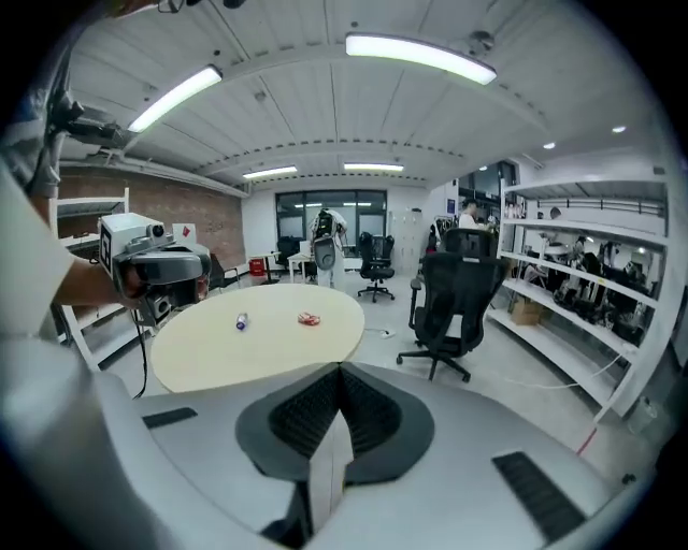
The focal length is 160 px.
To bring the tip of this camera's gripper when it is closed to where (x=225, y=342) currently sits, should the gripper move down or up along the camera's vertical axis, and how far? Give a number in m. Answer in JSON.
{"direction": "down", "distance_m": 0.171}

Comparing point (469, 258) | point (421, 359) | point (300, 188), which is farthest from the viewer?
point (300, 188)

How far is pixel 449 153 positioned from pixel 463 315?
3.58 m

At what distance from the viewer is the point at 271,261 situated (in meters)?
4.98

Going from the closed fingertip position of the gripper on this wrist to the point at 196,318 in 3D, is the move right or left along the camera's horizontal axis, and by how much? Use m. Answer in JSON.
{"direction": "left", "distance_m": 0.724}

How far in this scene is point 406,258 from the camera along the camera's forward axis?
466.3 cm

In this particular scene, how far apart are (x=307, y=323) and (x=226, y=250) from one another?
15.614 ft

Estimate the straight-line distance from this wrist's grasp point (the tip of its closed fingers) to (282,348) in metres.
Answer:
0.48

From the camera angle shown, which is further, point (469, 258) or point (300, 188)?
point (300, 188)

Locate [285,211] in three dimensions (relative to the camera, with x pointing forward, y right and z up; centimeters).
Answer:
(495.4, -179.8, 235.8)

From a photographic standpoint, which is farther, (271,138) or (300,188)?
(300,188)

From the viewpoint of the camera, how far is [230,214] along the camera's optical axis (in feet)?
13.58

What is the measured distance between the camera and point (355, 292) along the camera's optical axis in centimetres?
327.2

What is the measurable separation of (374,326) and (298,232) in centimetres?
424.6

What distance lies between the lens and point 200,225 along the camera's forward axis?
3025 mm

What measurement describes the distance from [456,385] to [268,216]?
230.04 inches

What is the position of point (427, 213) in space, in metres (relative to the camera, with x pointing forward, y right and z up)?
(4.691, 2.831, 2.261)

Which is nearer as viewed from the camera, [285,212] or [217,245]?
[217,245]

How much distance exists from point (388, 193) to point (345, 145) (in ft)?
8.21

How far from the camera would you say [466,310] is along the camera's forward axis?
2.897ft

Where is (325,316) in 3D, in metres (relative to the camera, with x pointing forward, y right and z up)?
(0.739, -0.069, -0.156)

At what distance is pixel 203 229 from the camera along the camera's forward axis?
123.75 inches

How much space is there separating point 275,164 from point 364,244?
9.890 ft

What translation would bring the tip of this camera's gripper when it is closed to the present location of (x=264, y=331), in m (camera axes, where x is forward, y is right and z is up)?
(0.505, -0.297, -0.144)

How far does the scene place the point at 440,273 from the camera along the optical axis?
89.7 cm

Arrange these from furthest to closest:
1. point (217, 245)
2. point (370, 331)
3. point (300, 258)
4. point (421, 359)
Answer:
point (217, 245), point (300, 258), point (370, 331), point (421, 359)

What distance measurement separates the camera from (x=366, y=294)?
3.15m
